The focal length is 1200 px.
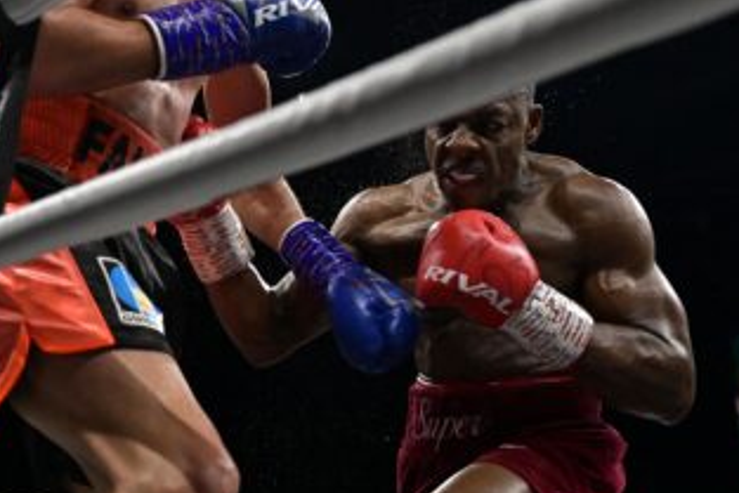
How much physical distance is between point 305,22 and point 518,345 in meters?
0.85

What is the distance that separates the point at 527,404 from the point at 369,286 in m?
0.60

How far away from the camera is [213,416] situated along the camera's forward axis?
20.3 ft

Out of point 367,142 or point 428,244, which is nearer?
point 367,142

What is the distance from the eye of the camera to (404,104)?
59cm

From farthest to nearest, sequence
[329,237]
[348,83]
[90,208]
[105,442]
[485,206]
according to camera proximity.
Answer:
[485,206] → [329,237] → [105,442] → [90,208] → [348,83]

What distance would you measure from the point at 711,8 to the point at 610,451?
150cm

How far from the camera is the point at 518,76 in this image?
55 centimetres

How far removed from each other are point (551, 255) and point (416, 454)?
40 cm

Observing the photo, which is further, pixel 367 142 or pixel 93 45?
pixel 93 45

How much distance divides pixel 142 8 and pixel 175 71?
22cm

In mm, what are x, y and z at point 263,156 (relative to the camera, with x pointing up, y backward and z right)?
(49, -647, -58)

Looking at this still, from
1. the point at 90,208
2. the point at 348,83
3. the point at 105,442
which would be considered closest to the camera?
the point at 348,83

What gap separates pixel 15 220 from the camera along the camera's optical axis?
789 mm

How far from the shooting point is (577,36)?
0.52m

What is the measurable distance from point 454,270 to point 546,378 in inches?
14.0

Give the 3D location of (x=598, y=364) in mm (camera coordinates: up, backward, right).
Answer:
(-177, -1827, 343)

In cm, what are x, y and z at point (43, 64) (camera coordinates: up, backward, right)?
(18, -114, -32)

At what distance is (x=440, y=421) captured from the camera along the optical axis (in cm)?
199

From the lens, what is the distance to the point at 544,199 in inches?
83.1

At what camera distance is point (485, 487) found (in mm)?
1792

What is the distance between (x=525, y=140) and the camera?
2179 millimetres
